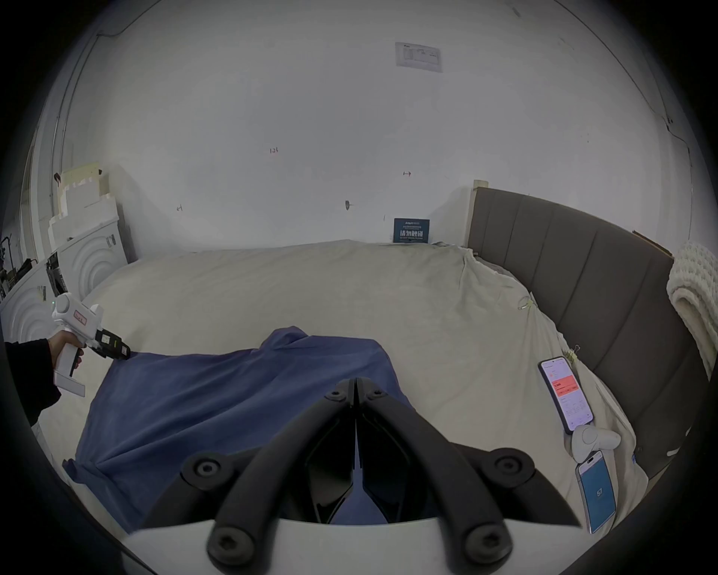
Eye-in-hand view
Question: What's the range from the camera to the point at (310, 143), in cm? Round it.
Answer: 79 centimeters.

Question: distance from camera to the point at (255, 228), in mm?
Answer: 969 millimeters.

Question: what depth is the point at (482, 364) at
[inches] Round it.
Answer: 13 inches.

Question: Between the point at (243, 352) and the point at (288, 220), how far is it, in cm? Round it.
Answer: 77 centimeters.

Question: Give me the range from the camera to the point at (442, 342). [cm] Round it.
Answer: 39 centimeters.

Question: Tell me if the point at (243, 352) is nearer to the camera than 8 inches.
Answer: No.

